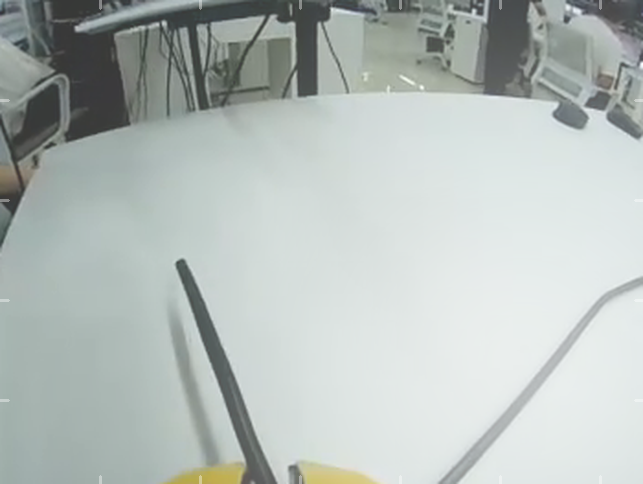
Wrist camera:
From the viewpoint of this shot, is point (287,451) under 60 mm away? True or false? false
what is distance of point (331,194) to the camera about 294 mm
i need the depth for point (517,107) about 564 mm
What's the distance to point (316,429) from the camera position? about 148 mm
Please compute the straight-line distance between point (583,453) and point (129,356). about 233 mm
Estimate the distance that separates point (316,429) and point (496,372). about 96 mm
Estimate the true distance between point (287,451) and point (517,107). about 629 mm
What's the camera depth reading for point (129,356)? about 169 mm
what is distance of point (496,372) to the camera about 174 mm
